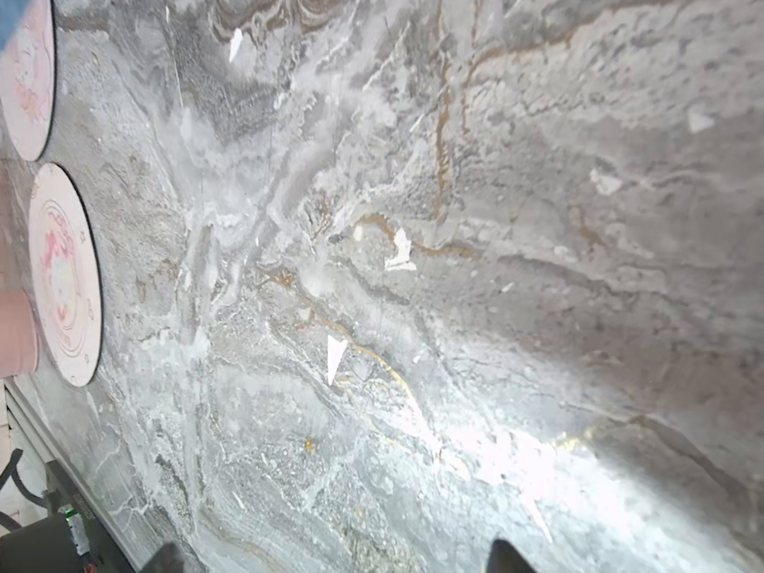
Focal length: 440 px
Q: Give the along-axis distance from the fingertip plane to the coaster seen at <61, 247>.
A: 305 mm
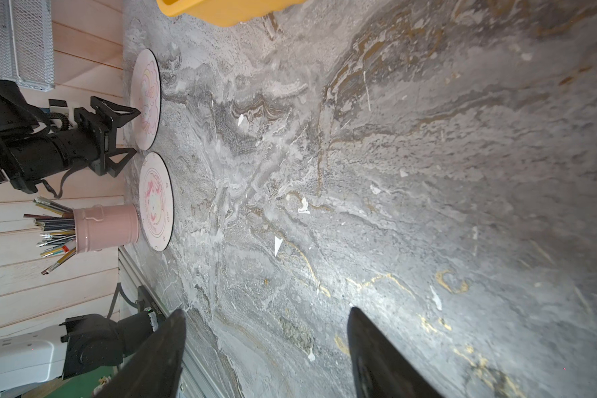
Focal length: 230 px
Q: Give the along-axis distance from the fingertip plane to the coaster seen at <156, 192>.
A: 335 mm
